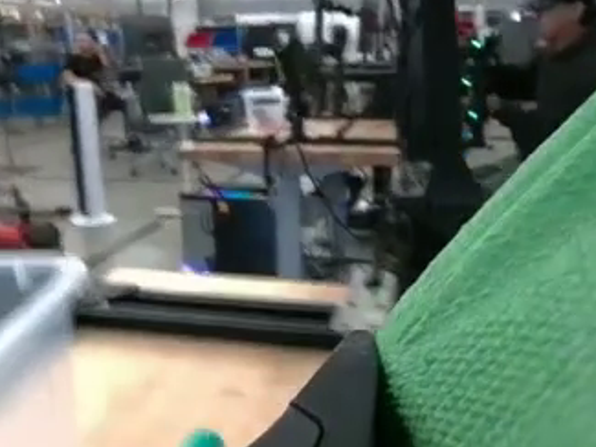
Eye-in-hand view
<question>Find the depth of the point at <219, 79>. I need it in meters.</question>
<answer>4.64m</answer>
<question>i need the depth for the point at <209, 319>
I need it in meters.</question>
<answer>0.63m</answer>
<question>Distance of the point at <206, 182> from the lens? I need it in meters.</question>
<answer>2.48m</answer>
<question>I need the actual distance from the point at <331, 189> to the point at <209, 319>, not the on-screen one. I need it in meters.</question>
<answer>1.87m</answer>
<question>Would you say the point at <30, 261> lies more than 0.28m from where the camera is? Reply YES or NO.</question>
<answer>YES</answer>
